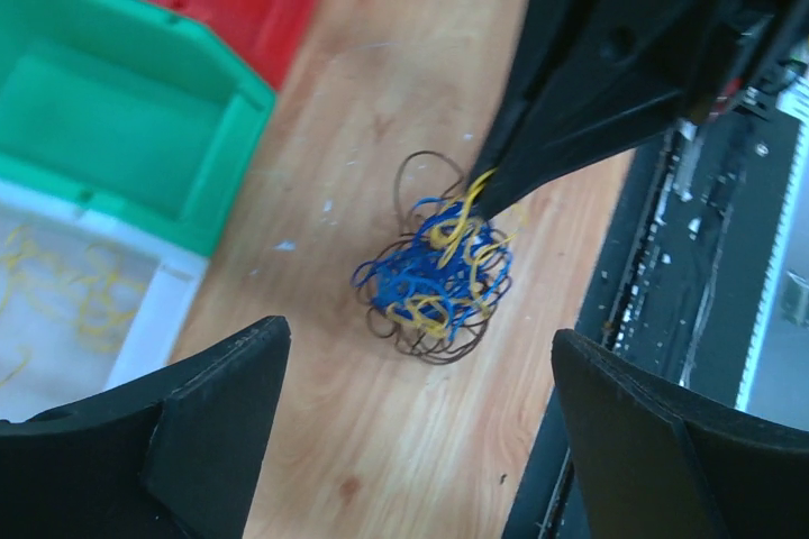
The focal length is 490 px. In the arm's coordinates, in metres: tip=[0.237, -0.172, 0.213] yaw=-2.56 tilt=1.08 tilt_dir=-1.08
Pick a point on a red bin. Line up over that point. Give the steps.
Red bin: pixel (262, 25)
Going straight down, the gripper lands at: (371, 356)
Offset right in the picture: about -0.085 m
Offset up in the picture: about 0.213 m
Picture right, in the arm's axes = (cos(yaw), sin(yaw)) = (cos(-2.56), sin(-2.56)) = (-0.836, -0.549)
Picture up, in the arm's axes = (-sin(yaw), cos(yaw)) = (0.549, -0.836)
Move = offset right * picture right + offset up * picture up = -0.085 * (-0.836, -0.549) + 0.213 * (0.549, -0.836) = (0.188, -0.131) m
Target = tip + move = (0.237, -0.172) + (0.188, -0.131) = (0.425, -0.303) m
Distance to move = sqrt(0.188^2 + (-0.131)^2) = 0.229 m
Lined up before moving (within 0.02 m)? 0.229 >= 0.02, so no
